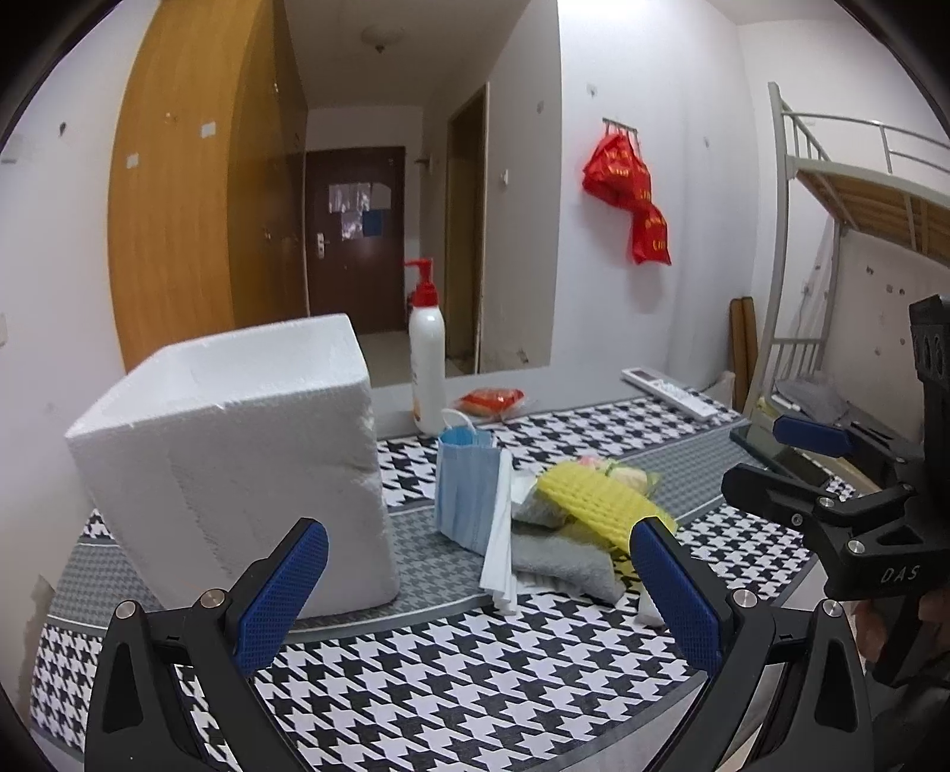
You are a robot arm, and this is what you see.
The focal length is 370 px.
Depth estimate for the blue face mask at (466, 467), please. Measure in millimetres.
approximately 247 mm
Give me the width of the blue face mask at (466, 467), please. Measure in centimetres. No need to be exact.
approximately 4 cm
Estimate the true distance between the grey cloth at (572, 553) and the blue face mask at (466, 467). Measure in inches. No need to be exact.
approximately 4 in
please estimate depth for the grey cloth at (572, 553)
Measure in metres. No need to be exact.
approximately 0.24 m
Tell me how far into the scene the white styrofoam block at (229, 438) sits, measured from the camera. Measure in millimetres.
approximately 134 mm
